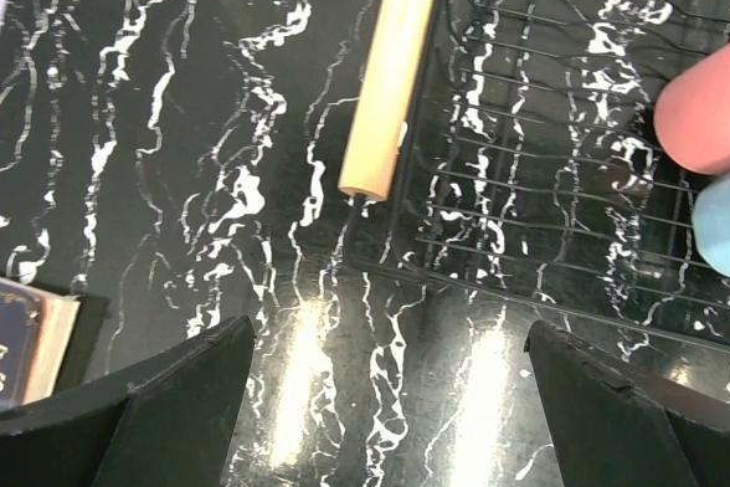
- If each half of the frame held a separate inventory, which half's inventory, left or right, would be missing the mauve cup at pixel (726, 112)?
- Left
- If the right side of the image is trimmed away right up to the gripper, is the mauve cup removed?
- Yes
